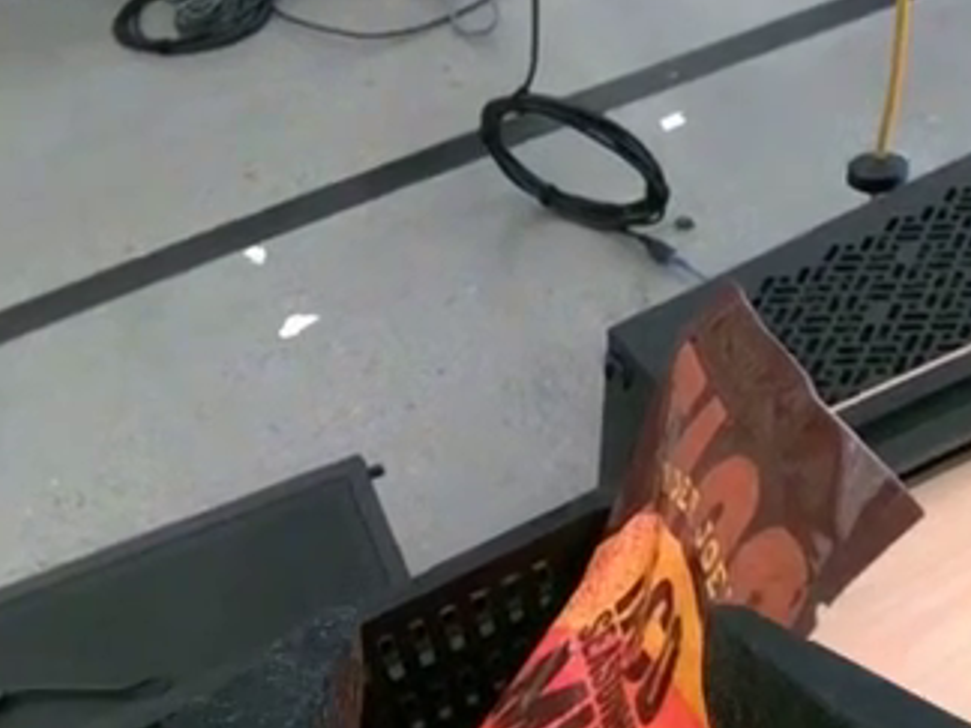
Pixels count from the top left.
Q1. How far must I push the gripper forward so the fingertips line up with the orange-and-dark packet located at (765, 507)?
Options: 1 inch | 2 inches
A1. 1 inch

